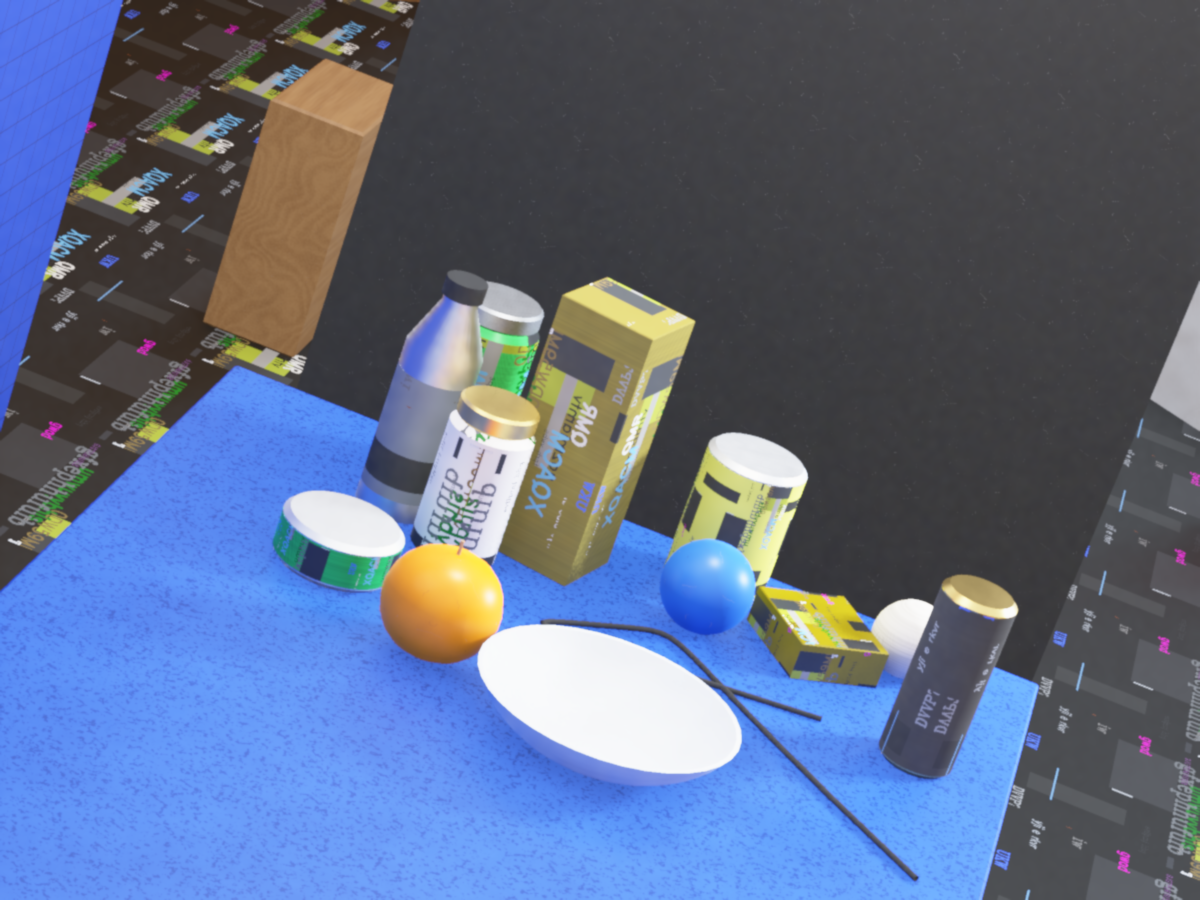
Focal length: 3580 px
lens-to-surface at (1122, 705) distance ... 5.05 meters
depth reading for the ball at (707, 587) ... 2.47 meters
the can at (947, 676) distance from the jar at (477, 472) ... 0.35 meters
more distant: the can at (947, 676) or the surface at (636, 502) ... the surface at (636, 502)
